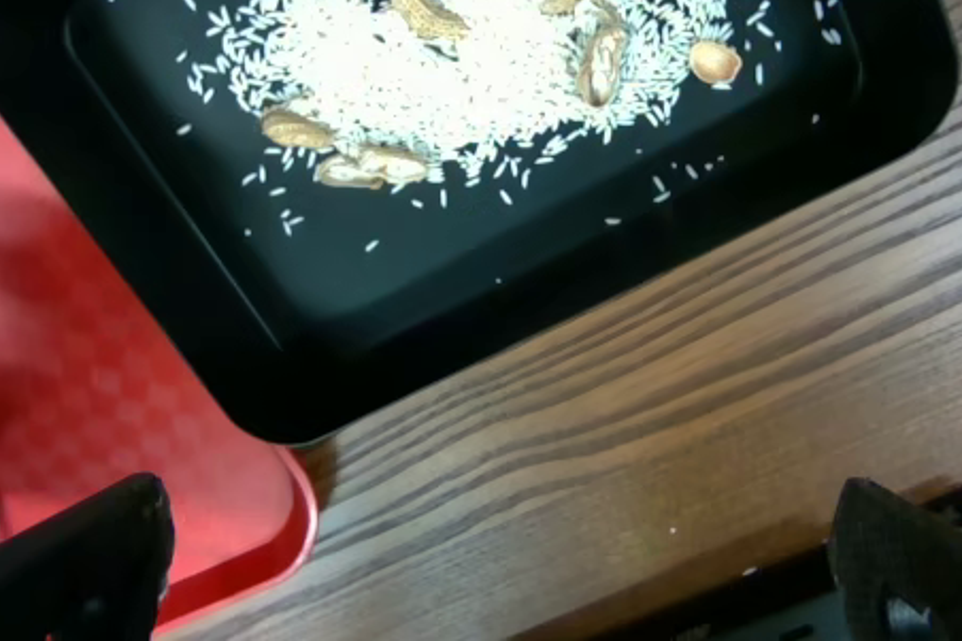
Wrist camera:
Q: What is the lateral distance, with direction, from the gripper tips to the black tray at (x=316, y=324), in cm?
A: Maybe 7.6 centimeters left.
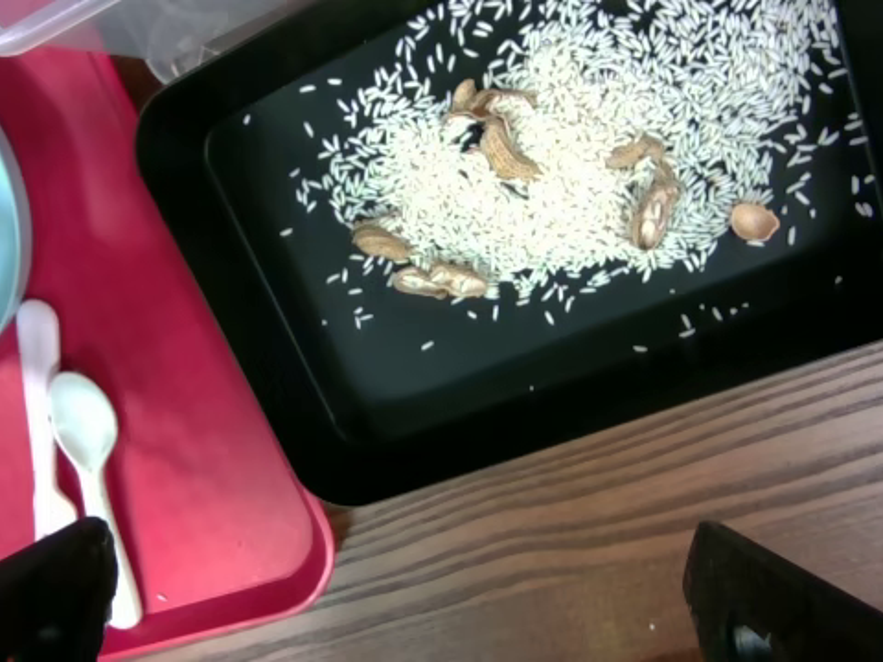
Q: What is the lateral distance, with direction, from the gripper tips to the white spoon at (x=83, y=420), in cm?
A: Maybe 16.2 centimeters left.
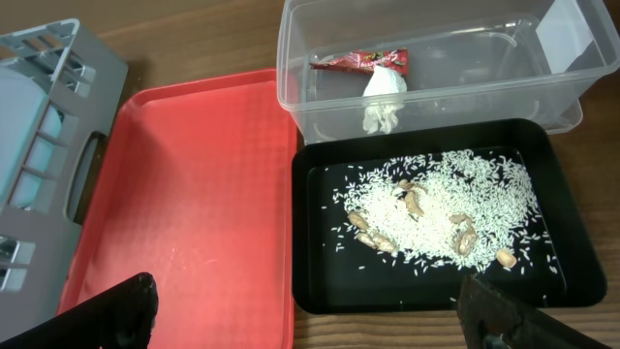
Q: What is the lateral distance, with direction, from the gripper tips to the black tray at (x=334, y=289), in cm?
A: Maybe 2.8 centimeters right.
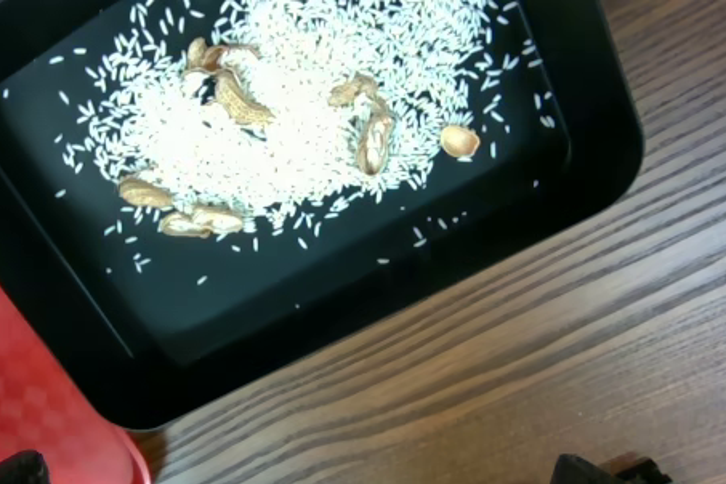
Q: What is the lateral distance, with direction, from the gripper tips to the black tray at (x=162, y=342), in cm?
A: Maybe 7.4 centimeters left.
